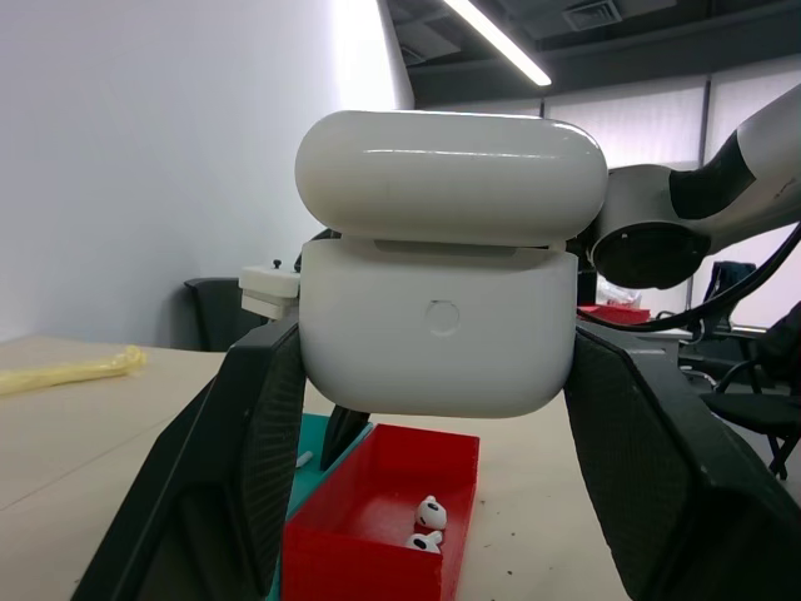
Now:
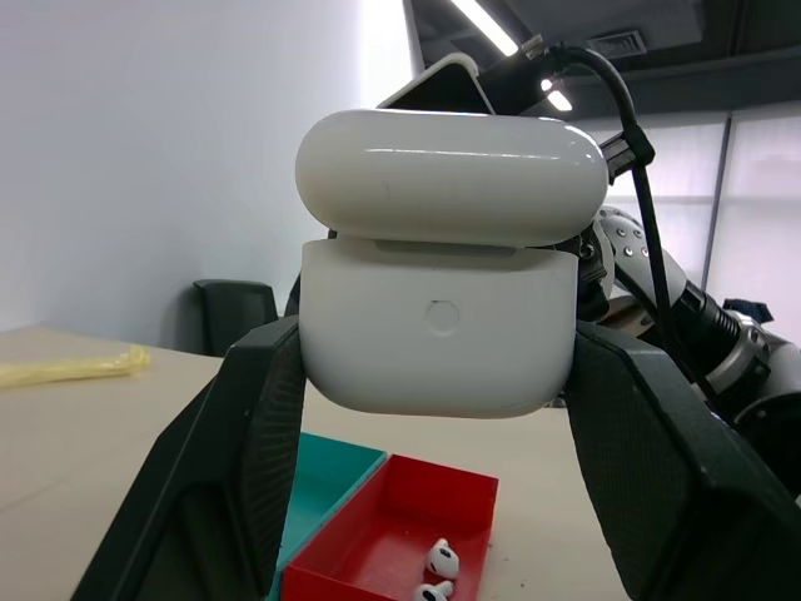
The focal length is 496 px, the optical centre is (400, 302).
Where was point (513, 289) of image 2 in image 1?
moved
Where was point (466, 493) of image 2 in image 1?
[449, 453]
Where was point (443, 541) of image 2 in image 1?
[431, 497]
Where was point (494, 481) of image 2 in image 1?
[476, 440]
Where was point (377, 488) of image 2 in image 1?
[366, 455]
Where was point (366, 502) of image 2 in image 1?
[355, 467]
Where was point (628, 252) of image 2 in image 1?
hidden
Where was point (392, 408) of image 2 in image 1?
on the gripper
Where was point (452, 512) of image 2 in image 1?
[439, 472]
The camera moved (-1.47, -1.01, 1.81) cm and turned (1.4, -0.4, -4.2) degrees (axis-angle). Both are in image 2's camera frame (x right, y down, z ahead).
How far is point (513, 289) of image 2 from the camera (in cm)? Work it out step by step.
Match in image 1: it moved, so can't triangulate
Estimated depth ≈ 8.6 cm
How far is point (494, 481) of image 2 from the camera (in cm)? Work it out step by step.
Match in image 1: (476, 440)
Lens distortion: small
Corrected for the turn = (476, 440) rotated by (-1.4, 0.4, 4.2) degrees = (469, 459)
Disparity in x = 469 - 494 = -25 px
Pixels from centre = 469 - 400 = 69 px
Depth = (focal length · move right - pixels from centre · move ahead) / disparity = (496 · (-1.47) - 69 · 1.81) / (-25) = (-729.12 - 124.89) / (-25) = -854.01 / (-25) = 34.2 cm
